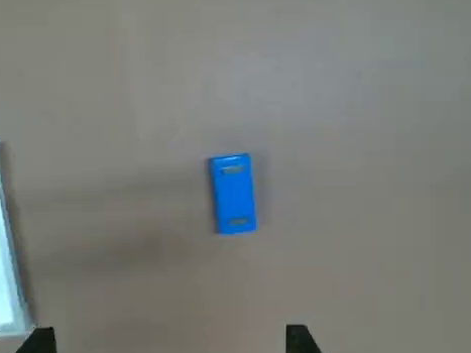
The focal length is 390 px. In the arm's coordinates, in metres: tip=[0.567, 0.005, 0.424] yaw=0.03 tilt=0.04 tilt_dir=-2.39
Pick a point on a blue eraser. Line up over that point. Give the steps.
Blue eraser: at (231, 174)
Spot straight below the gripper: (199, 188)
Error right in the image ≈ 0.044 m
Error up in the image ≈ 0.023 m
Image right, in the arm's axes = (cos(yaw), sin(yaw)) = (cos(0.03), sin(0.03)) = (1.000, 0.030)
Image up, in the arm's axes = (-sin(yaw), cos(yaw)) = (-0.030, 1.000)
Move = error right × image right + error up × image up = 0.044 × (1.000, 0.030) + 0.023 × (-0.030, 1.000) = (0.043, 0.024) m
Goal = tip + move = (0.567, 0.005) + (0.043, 0.024) = (0.610, 0.029) m
Distance to move = √(0.043² + 0.024²) = 0.049 m
Lined up before moving (within 0.02 m)? 0.049 ≥ 0.02, so no
